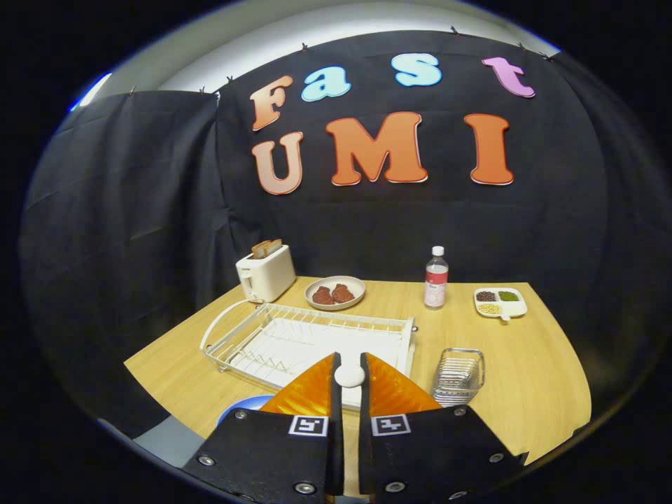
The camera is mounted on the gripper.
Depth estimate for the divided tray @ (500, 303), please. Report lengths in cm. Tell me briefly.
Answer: Approximately 49.5 cm.
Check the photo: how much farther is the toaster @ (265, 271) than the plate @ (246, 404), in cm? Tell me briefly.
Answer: Something like 40.4 cm.
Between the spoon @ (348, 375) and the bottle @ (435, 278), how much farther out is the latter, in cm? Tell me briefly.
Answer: Just about 44.2 cm.
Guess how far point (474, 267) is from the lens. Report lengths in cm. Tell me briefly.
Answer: 70.2 cm.
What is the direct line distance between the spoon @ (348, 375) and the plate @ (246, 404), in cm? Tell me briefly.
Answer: Looks like 32.8 cm.
